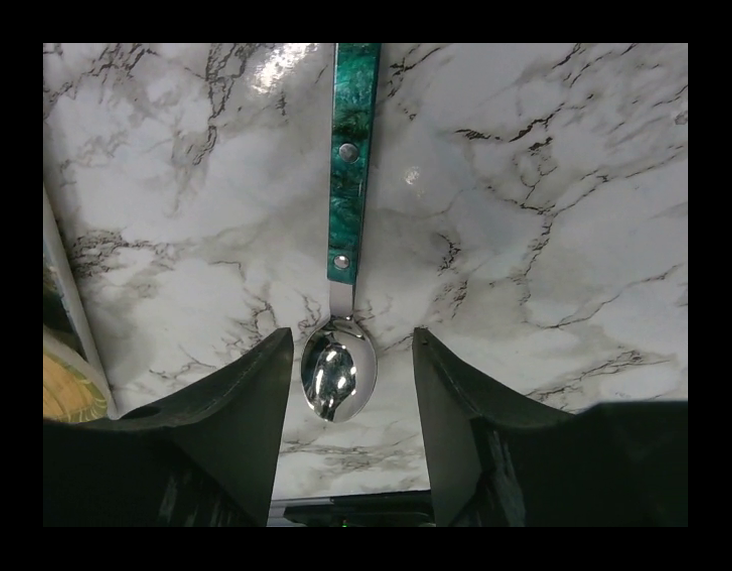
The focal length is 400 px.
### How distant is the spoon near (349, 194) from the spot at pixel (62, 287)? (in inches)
approximately 7.2 inches

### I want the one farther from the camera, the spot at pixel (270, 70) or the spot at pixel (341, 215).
the spot at pixel (341, 215)

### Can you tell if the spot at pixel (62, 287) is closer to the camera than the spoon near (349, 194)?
no

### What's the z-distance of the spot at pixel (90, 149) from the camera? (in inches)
approximately 6.4 inches

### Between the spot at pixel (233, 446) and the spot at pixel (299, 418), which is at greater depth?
the spot at pixel (299, 418)

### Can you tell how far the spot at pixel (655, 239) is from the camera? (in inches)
approximately 5.4 inches

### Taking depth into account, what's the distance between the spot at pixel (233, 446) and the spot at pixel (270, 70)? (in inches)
approximately 4.4 inches

